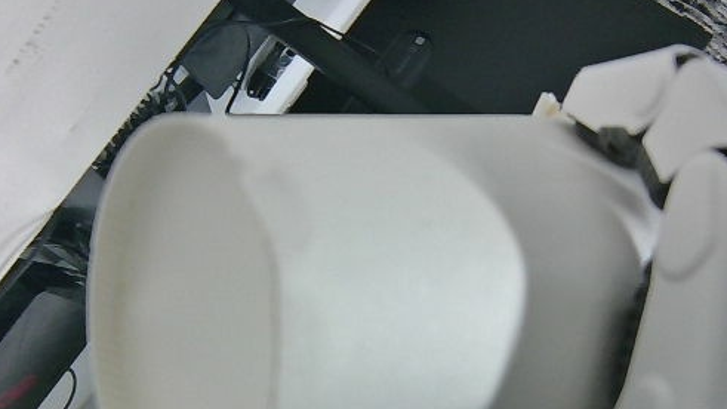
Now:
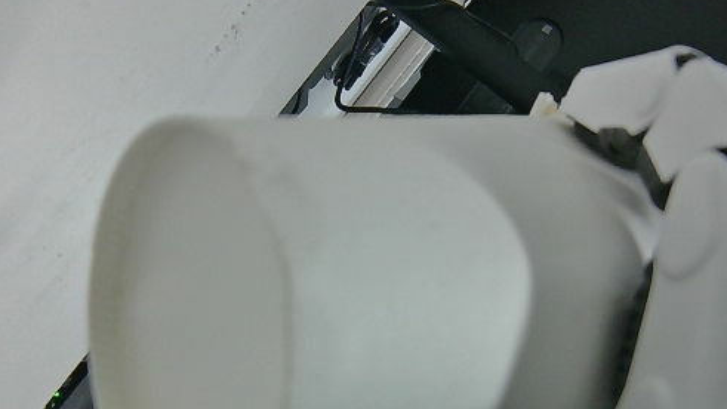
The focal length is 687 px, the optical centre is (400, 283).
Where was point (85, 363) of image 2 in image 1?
out of view
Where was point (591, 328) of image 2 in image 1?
moved
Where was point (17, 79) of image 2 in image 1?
out of view
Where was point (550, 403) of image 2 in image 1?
moved
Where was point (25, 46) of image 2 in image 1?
out of view
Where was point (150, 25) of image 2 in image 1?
out of view
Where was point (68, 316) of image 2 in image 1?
out of view
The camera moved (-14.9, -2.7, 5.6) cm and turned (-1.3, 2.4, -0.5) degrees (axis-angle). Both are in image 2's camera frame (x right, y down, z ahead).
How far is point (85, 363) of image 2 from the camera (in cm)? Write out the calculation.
Match in image 1: out of view, so can't triangulate
Estimated depth ~ 55.5 cm
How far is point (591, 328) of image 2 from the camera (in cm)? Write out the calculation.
Match in image 1: it moved, so can't triangulate
Estimated depth ~ 10.0 cm
